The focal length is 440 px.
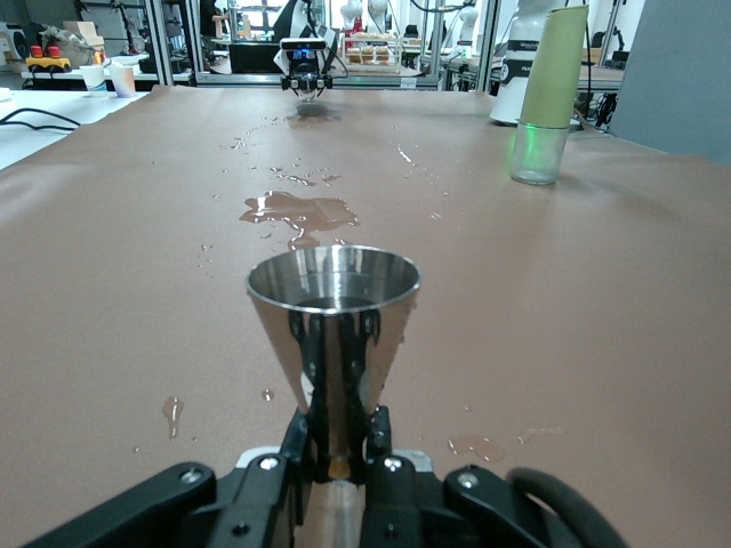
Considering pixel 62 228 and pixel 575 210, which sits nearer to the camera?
pixel 62 228

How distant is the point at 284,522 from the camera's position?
108mm

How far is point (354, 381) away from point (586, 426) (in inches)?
8.02

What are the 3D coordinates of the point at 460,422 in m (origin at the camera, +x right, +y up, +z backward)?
(0.053, -0.084, -0.256)

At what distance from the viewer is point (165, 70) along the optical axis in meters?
1.484

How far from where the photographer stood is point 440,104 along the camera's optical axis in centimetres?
137.8

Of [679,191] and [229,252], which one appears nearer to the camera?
[229,252]

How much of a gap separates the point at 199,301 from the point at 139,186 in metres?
0.334

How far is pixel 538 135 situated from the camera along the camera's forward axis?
640mm

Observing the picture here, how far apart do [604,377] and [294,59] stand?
42.42 inches

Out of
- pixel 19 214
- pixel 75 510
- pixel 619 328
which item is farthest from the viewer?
pixel 19 214

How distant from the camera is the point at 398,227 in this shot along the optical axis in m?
0.506

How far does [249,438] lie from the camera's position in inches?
9.44

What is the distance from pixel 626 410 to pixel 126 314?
1.160 feet

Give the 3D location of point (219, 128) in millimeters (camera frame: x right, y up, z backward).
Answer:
(-324, 327, -958)

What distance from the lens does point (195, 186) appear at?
60.9cm

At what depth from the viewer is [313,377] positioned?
0.110 meters
